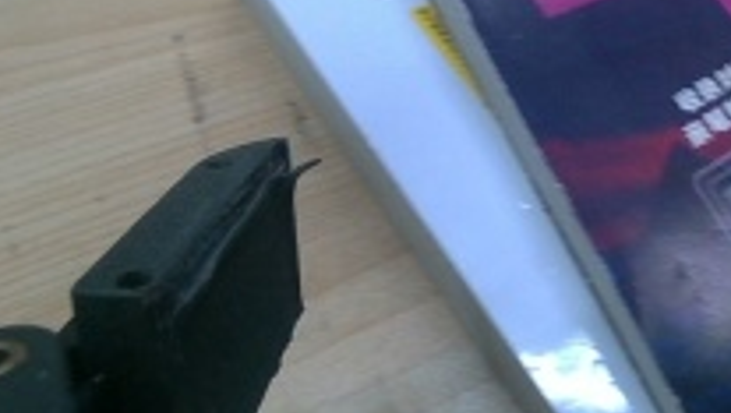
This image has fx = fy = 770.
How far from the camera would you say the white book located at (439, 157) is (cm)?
About 14.4 cm from the camera.
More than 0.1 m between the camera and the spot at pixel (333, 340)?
yes
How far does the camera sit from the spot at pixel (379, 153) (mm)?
146 mm or so.
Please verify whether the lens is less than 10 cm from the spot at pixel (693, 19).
no
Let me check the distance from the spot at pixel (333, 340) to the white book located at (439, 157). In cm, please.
Around 4.0 cm, point to point.
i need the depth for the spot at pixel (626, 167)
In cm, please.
13.0 cm.
